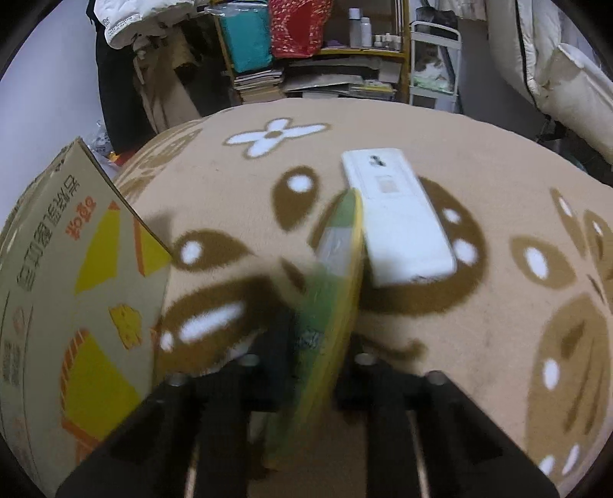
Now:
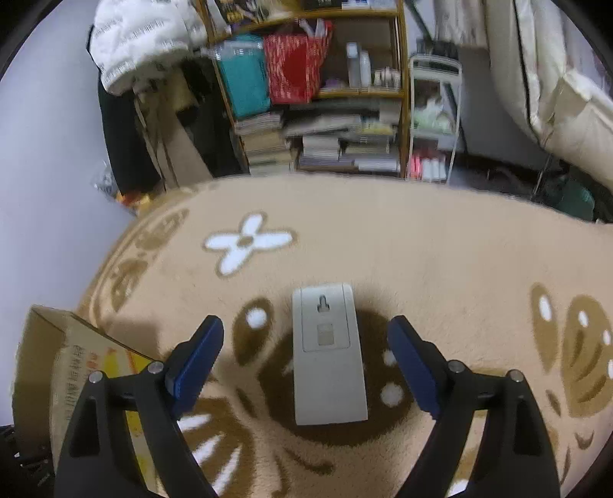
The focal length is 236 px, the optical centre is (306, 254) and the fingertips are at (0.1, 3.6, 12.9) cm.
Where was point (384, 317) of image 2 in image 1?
[435, 182]
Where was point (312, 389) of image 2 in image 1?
[386, 235]
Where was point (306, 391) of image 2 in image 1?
[380, 235]
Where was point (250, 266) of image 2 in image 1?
[284, 148]
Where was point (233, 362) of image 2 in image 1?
[276, 229]
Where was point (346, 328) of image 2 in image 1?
[407, 180]
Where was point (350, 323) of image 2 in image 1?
[409, 177]
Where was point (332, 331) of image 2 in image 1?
[393, 181]
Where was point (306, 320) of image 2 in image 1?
[362, 172]
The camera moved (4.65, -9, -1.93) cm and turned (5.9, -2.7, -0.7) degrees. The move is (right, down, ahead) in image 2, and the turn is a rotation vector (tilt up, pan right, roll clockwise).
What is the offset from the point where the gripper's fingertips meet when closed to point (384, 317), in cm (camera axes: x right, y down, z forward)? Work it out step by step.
In image 1: (435, 182)
Lens distortion: too large to triangulate
Depth ≈ 18.0 cm
Right of the camera ≈ 6.4 cm
Down from the camera ≈ 5.2 cm
From the fingertips = (right, down, depth) - fingertips = (6.4, 5.2, 18.0) - (0.1, 3.6, 12.9) = (6.3, 1.6, 5.1) cm
Would closing now pinch that exact spot? no
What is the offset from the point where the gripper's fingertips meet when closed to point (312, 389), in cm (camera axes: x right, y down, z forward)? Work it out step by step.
In image 1: (386, 235)
Lens distortion: too large to triangulate
Depth ≈ 14.2 cm
Right of the camera ≈ 0.5 cm
Down from the camera ≈ 9.2 cm
From the fingertips = (right, down, depth) - fingertips = (0.5, 9.2, 14.2) - (0.1, 3.6, 12.9) = (0.4, 5.6, 1.3) cm
Would closing now pinch that exact spot? no
